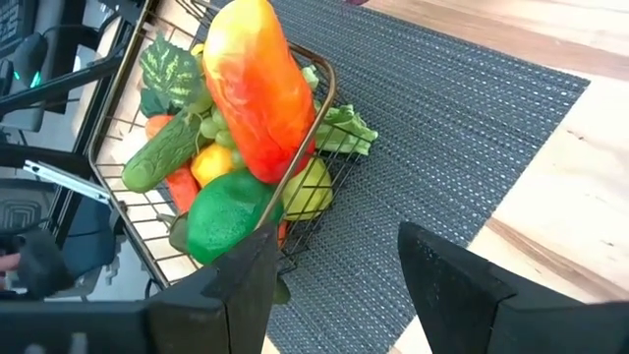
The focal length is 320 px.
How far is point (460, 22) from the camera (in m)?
0.278
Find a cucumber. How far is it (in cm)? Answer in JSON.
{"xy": [169, 148], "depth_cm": 27.1}
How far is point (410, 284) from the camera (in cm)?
9.7
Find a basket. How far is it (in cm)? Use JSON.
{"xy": [171, 265], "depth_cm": 47.9}
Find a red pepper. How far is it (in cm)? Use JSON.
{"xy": [257, 83], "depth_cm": 18.3}
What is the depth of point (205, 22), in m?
0.490
